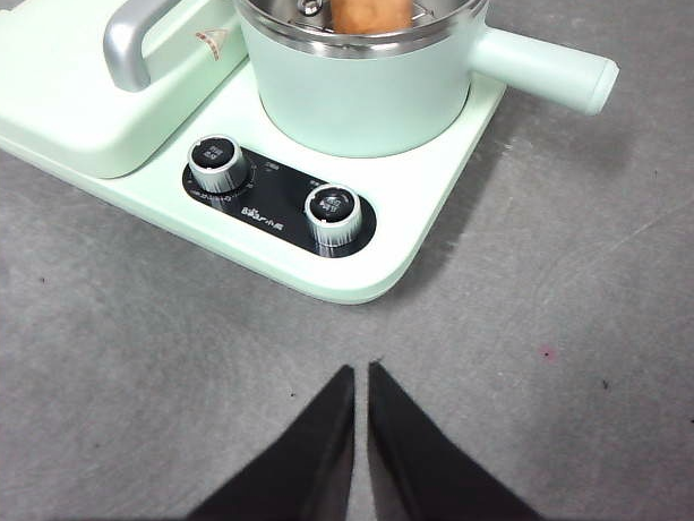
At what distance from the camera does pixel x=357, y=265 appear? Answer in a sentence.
The depth is 299 mm.
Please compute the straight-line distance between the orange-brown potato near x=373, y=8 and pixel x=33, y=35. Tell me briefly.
~249 mm
